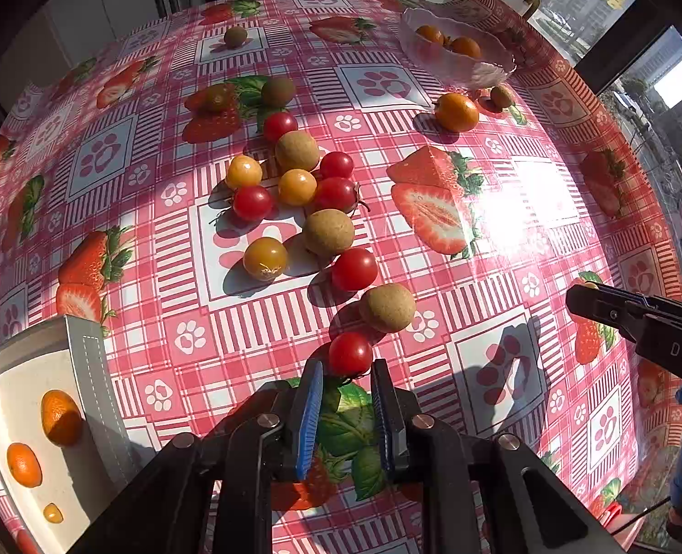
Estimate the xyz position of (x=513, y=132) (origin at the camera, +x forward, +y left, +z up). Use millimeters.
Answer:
(219, -174, 151)

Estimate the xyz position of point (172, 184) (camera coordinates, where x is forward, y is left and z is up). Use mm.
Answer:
(160, 115, 65)

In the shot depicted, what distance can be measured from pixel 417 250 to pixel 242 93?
0.189 m

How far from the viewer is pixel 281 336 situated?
0.480 feet

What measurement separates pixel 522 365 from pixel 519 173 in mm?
165

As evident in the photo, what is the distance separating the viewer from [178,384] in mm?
131

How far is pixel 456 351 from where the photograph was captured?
0.155 metres

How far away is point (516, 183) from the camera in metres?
0.199

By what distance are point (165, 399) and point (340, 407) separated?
0.101m

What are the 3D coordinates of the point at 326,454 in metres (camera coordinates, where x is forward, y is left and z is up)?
(0.132, 0.008, -0.097)

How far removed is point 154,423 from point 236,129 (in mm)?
204

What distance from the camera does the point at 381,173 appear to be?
7.10 inches

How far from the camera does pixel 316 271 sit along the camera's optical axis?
158 mm

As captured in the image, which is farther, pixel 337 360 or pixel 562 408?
pixel 562 408

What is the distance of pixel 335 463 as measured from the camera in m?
0.131

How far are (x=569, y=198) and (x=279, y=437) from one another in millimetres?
315

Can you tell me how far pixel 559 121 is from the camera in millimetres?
239

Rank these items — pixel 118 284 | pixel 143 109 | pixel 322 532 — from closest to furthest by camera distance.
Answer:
pixel 322 532 < pixel 118 284 < pixel 143 109

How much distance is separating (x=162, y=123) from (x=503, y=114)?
325 millimetres

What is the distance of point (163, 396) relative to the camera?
12.7cm

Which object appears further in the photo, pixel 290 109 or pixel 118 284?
pixel 290 109

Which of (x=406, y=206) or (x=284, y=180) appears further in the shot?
(x=406, y=206)

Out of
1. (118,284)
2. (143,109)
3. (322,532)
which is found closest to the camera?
(322,532)
